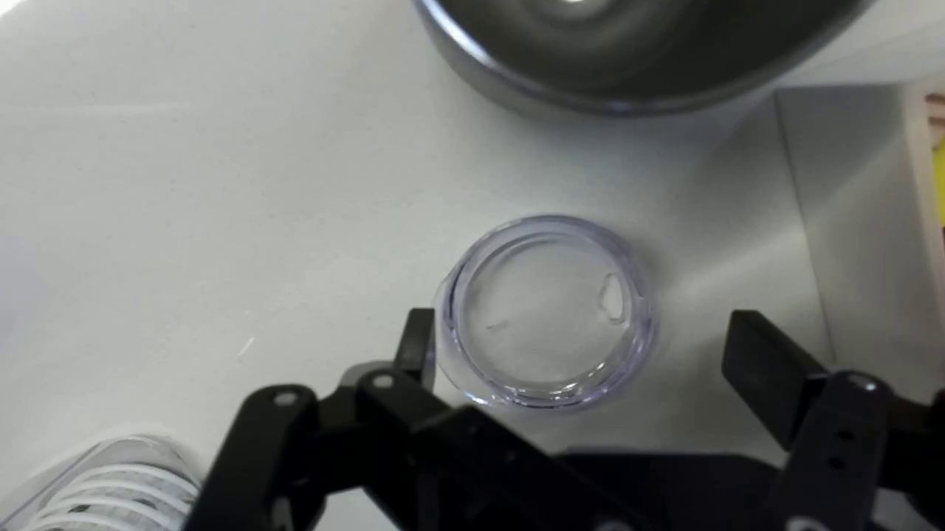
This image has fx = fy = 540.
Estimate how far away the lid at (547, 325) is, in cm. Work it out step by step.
Physical size: about 7.6 cm
Endpoints: (547, 215), (547, 408)
Size in the image = 408 - 215 = 193 px
Depth = focal length * physical size / size in the image = 540 * 7.6 / 193 = 21.3 cm
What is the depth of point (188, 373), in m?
0.222
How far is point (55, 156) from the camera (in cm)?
19.8
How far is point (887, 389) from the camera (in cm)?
11.3
